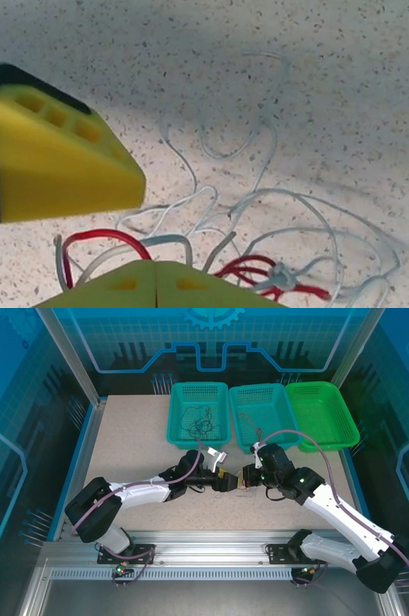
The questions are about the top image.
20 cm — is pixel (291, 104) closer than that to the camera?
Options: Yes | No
No
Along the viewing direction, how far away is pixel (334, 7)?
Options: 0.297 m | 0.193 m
0.297 m
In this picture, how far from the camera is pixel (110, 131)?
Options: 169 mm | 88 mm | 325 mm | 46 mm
169 mm
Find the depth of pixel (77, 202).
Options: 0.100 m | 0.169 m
0.169 m
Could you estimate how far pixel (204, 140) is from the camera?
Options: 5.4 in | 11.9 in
11.9 in
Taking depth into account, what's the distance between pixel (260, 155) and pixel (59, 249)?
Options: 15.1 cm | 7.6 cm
15.1 cm
